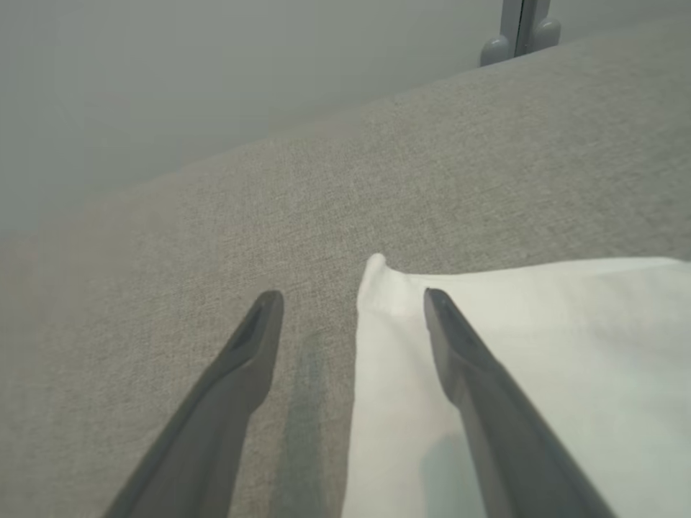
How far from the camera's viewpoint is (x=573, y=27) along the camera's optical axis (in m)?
0.478

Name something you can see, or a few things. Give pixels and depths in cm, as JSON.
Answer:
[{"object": "white sleeve", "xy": [584, 375], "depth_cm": 9.2}]

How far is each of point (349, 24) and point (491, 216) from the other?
0.384m

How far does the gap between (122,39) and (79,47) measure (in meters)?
0.044

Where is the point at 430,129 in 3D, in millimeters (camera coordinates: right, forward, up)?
(45, 187, 68)

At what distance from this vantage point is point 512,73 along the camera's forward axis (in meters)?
0.205

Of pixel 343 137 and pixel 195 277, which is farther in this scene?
pixel 343 137

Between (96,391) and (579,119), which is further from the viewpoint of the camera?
(579,119)

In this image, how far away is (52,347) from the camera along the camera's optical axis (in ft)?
0.526

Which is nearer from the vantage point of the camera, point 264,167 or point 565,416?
point 565,416

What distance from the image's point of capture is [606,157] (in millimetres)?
141

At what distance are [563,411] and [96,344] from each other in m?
0.178

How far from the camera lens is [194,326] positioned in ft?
0.472

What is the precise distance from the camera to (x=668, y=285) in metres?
0.101

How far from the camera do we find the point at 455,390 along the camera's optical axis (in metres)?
0.076

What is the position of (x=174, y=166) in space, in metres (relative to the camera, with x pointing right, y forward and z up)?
(-0.236, 0.499, 0.128)

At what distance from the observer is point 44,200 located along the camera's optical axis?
0.495 meters

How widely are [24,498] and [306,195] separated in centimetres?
16.1
